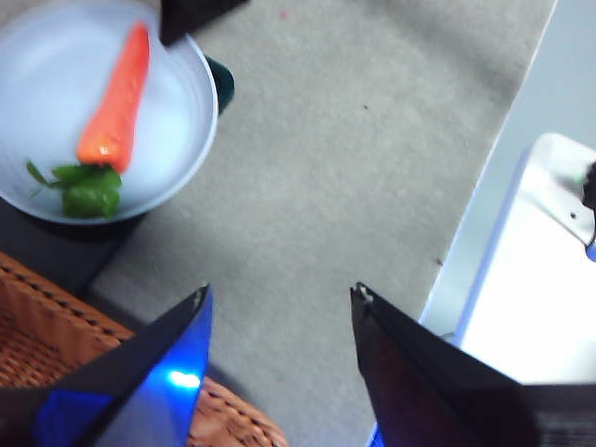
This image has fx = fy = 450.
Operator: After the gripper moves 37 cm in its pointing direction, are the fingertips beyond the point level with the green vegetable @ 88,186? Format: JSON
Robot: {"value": true}
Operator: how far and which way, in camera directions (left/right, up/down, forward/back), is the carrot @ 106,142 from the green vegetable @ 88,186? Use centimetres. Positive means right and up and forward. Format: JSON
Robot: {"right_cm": 1.8, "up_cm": 3.4, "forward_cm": -0.9}
